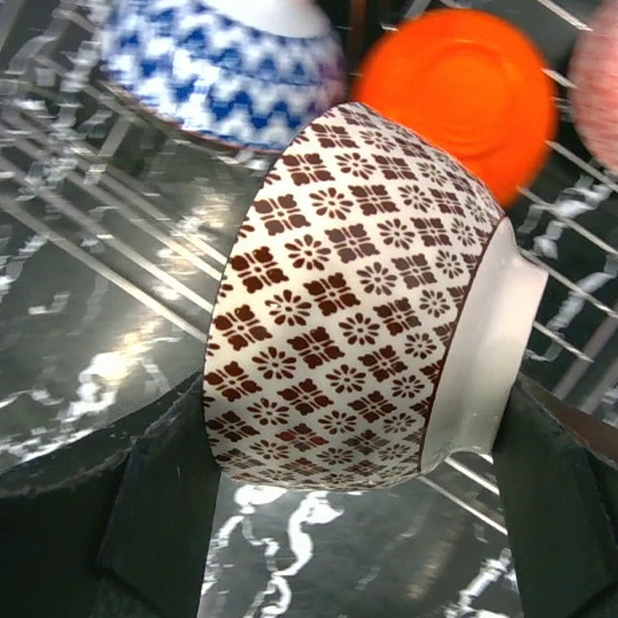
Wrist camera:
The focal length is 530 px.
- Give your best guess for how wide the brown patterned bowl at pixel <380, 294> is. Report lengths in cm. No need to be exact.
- Around 7 cm
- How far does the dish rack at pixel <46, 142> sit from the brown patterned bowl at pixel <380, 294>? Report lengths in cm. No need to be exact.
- Around 33 cm
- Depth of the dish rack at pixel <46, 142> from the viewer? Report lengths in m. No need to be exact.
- Around 0.33 m
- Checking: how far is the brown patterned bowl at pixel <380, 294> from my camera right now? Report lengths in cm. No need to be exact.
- Around 11 cm
